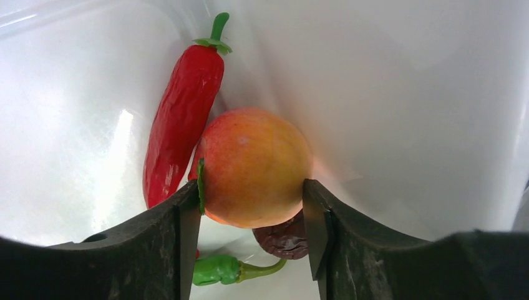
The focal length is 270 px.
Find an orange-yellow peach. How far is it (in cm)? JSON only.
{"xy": [252, 165], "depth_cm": 13.0}
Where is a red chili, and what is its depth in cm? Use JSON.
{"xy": [181, 115], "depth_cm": 13.9}
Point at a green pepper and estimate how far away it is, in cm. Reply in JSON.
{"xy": [218, 270], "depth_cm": 21.2}
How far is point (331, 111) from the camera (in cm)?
21.3
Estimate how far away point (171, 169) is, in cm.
14.8
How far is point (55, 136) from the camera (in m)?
0.154
